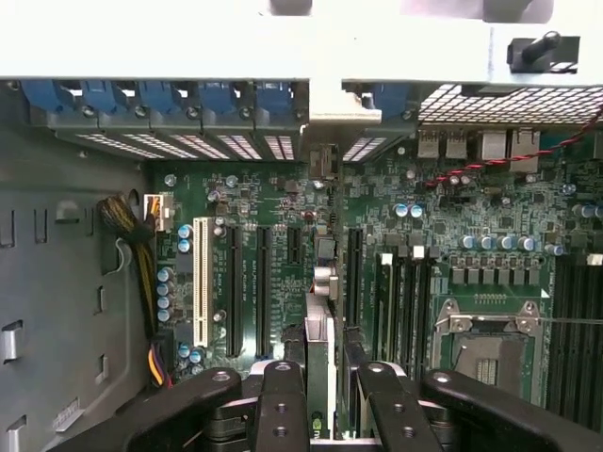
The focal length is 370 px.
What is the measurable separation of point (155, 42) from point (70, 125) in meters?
0.07

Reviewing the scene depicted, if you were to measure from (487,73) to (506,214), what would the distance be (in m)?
0.18

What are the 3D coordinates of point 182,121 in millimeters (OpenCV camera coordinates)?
(-46, -42, 143)

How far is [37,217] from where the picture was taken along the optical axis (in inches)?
5.98

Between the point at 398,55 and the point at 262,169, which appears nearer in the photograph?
the point at 398,55

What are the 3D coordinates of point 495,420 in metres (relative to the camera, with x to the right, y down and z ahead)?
(0.045, 0.044, 0.085)

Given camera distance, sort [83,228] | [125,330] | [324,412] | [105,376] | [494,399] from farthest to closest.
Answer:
[125,330]
[105,376]
[83,228]
[324,412]
[494,399]

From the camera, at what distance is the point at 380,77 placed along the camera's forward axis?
101 millimetres

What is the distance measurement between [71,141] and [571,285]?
0.31 m

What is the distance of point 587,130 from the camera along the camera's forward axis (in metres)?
0.23

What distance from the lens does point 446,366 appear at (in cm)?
25.8

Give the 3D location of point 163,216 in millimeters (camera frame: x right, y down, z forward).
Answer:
(-87, -9, 235)

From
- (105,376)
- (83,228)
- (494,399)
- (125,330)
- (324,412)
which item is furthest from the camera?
(125,330)

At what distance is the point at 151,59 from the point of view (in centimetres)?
10.1

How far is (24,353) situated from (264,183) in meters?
0.16

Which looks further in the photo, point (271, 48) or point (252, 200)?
point (252, 200)

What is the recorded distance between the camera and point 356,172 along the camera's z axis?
25.2 cm

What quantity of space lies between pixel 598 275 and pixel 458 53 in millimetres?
234

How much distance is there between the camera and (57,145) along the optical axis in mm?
162

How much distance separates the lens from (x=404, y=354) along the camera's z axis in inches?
10.10

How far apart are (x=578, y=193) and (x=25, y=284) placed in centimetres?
32.3

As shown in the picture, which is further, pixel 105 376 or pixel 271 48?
pixel 105 376

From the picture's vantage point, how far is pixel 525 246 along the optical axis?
0.805 ft
